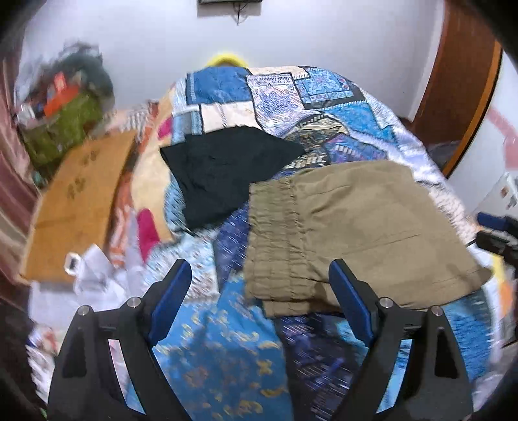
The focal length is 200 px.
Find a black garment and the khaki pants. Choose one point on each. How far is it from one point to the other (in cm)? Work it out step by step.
Black garment: at (227, 172), depth ≈ 38.6 cm
Khaki pants: at (353, 227), depth ≈ 17.7 cm
Difference in the image plane ≈ 18.0 cm
Depth difference = 38.6 − 17.7 = 20.9 cm
Total distance = √(difference in the image plane² + depth difference²) = √(18.0² + 20.9²) = 27.6 cm
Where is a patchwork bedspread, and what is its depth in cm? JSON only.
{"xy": [291, 97], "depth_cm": 58.6}
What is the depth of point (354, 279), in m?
0.085
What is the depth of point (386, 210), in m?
0.190
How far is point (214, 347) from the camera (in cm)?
14.8
